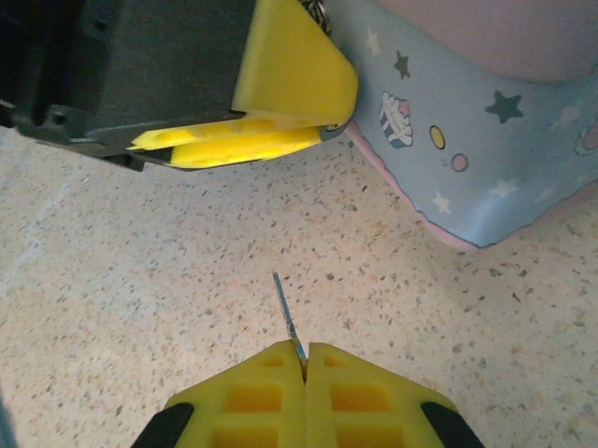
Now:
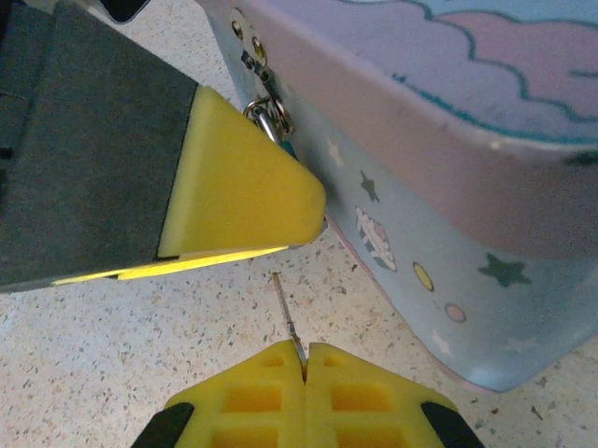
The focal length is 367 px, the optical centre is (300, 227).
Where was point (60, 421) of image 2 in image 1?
[94, 327]
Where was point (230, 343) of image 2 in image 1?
[250, 256]
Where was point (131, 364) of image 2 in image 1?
[158, 278]
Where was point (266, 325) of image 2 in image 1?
[284, 240]
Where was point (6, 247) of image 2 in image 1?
[111, 94]
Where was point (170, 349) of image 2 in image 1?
[195, 264]
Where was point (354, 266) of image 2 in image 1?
[364, 187]
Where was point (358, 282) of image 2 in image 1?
[367, 201]
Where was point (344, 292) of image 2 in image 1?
[355, 209]
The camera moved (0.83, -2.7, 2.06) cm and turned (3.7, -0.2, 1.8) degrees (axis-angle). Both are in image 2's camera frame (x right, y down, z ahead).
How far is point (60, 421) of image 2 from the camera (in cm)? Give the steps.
Match in image 1: (94, 327)
Lens distortion: small
Without the rotation = (94, 327) rotated by (-3.7, 0.2, -1.8) degrees = (95, 359)
Disparity in y = 359 − 421 = -62 px
Pixels from centre = 359 − 227 = 132 px
Depth = (focal length × move down − pixels from centre × move ahead) ÷ disparity = (367 × (-2.7) − 132 × 2.06) ÷ (-62) = (-990.9 − 271.92) ÷ (-62) = -1262.82 ÷ (-62) = 20.4 cm
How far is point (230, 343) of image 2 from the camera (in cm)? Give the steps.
Match in image 1: (250, 256)
Lens distortion: small
Without the rotation = (250, 256) rotated by (-3.7, 0.2, -1.8) degrees = (252, 282)
Disparity in y = 282 − 343 = -61 px
Pixels from centre = 282 − 227 = 55 px
Depth = (focal length × move down − pixels from centre × move ahead) ÷ disparity = (367 × (-2.7) − 55 × 2.06) ÷ (-61) = (-990.9 − 113.3) ÷ (-61) = -1104.2 ÷ (-61) = 18.1 cm
